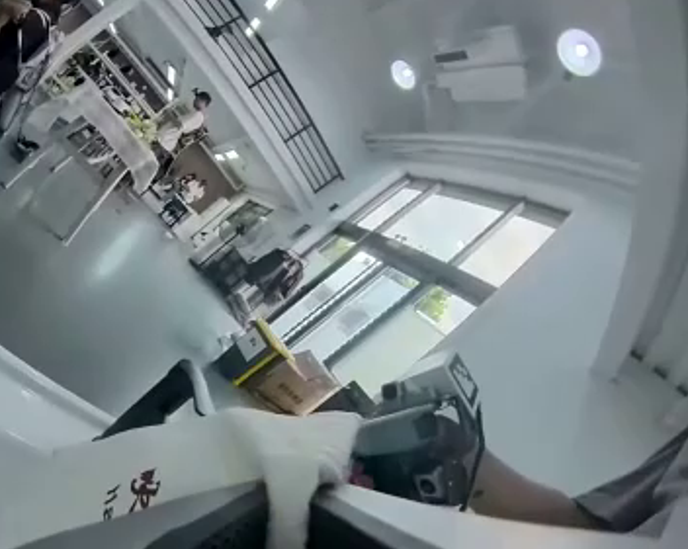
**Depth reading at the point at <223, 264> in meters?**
5.26 meters

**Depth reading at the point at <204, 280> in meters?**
4.46 meters

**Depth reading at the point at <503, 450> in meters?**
1.85 meters

